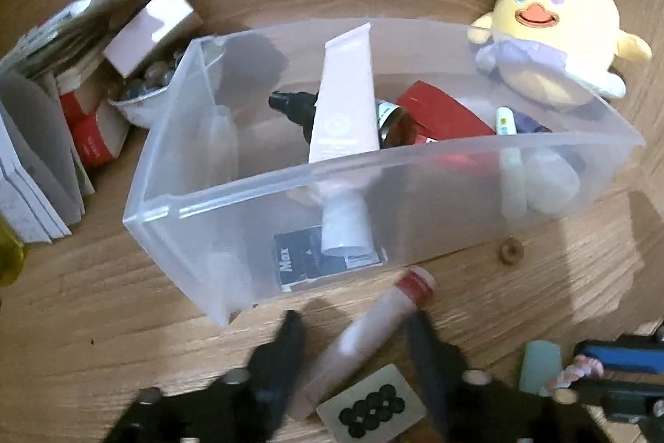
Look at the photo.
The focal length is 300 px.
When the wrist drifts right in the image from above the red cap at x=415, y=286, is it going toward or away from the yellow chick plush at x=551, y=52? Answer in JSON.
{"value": "toward"}

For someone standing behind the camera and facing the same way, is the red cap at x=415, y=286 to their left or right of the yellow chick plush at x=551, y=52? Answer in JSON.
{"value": "left"}

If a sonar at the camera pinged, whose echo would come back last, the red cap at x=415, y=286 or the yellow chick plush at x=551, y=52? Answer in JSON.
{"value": "the yellow chick plush"}

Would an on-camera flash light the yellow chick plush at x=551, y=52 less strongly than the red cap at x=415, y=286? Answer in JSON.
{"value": "yes"}

